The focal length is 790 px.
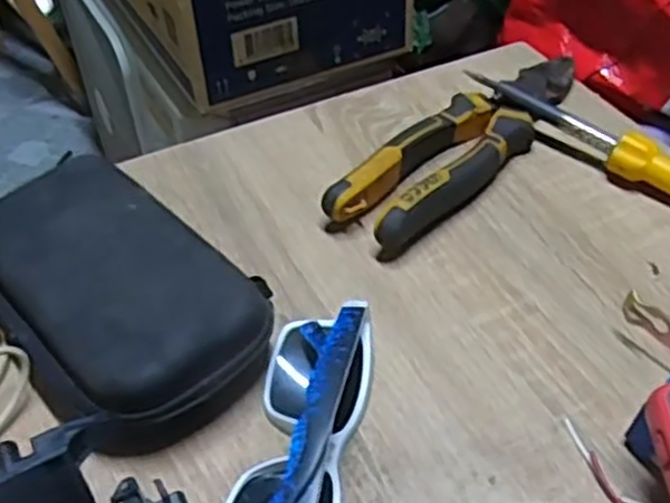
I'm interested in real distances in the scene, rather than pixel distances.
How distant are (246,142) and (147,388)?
0.23 meters

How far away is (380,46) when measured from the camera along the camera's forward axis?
90.9 cm

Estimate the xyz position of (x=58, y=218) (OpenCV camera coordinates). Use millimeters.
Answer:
(-143, -17, 412)

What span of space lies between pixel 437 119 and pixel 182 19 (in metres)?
0.39

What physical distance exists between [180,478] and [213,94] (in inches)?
22.31

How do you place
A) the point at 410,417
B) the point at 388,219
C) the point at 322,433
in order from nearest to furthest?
the point at 322,433, the point at 410,417, the point at 388,219

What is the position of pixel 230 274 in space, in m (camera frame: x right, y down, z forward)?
(-0.051, 0.011, 0.387)

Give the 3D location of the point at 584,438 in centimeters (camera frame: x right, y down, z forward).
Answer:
(11.5, 8.6, 36.2)

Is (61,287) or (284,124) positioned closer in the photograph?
(61,287)

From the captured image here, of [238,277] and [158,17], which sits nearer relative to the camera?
[238,277]

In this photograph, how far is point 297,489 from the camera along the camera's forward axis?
31.2 cm

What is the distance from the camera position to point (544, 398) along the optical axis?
379 millimetres

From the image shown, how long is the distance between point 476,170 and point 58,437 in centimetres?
29.6

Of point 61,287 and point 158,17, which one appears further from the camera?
point 158,17

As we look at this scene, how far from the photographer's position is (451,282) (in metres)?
0.44

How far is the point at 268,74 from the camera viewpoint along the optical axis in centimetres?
87.2

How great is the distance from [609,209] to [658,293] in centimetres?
6.9

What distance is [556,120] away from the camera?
0.51 meters

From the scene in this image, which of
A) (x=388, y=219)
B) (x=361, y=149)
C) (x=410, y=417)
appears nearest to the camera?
(x=410, y=417)

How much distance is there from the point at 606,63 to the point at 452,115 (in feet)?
1.74

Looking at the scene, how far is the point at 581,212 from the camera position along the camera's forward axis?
471mm

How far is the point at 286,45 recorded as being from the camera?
0.86 meters

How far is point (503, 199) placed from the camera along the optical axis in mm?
484
